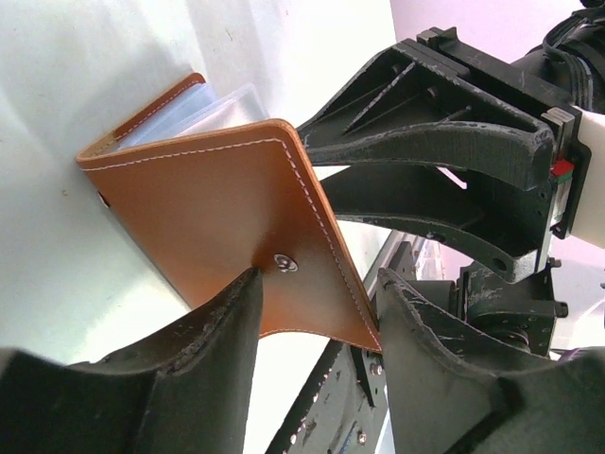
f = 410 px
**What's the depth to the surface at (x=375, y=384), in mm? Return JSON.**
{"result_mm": 346}

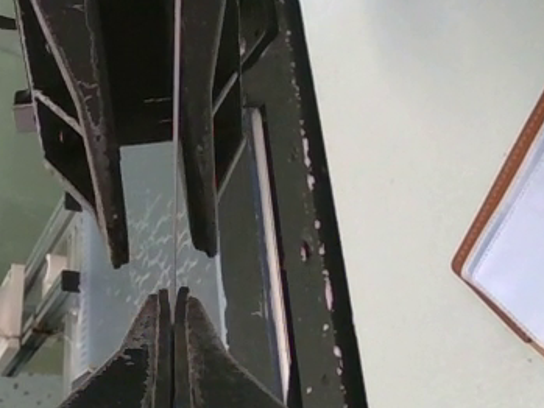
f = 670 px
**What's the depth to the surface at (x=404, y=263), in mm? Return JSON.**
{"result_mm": 348}

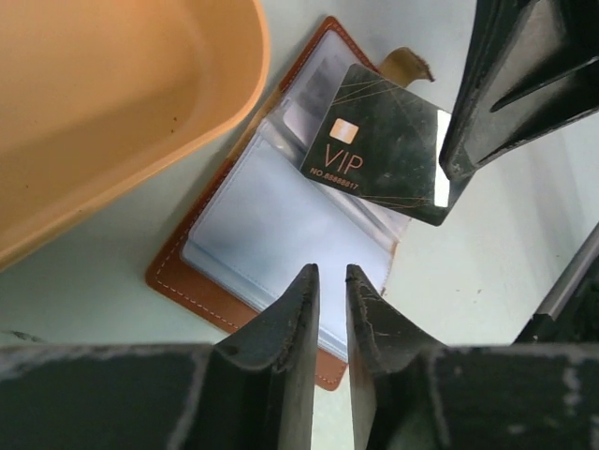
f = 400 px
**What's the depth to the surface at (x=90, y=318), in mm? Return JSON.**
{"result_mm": 140}

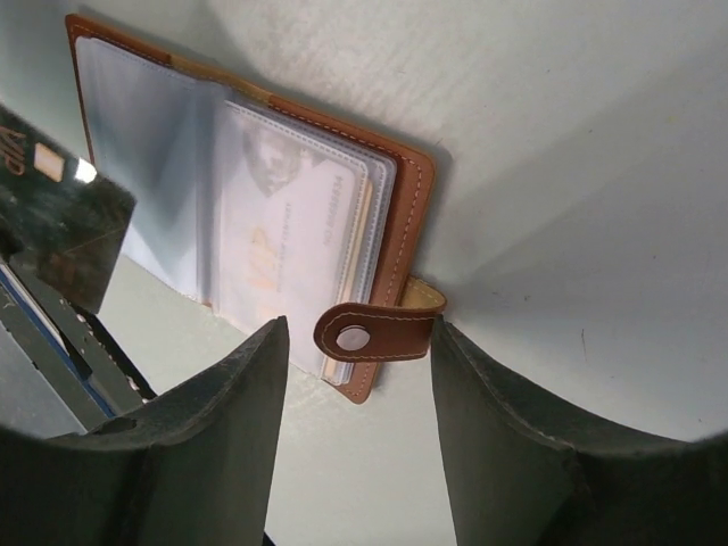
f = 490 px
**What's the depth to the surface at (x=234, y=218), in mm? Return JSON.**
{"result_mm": 173}

